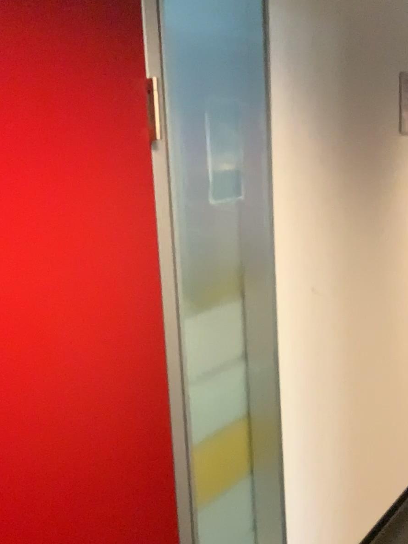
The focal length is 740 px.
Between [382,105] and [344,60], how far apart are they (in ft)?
1.15

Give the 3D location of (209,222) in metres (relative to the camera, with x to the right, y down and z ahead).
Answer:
(0.01, -0.13, 2.00)

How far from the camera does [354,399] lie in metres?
2.57

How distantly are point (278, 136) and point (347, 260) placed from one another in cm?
62

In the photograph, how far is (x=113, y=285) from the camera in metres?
1.46

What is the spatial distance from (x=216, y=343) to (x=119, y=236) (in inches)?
23.7

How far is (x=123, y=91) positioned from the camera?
1470mm

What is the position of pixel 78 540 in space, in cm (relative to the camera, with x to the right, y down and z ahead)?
(-24, 52, 139)

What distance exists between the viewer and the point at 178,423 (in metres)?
1.68

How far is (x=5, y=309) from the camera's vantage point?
1226 mm

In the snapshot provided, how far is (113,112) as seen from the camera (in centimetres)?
144

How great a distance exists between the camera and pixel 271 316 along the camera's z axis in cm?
204

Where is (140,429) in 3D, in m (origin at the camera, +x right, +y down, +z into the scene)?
(-0.13, 0.34, 1.56)

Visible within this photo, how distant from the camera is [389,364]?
9.44 feet

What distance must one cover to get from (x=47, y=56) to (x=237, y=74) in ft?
2.73

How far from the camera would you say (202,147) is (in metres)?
2.02
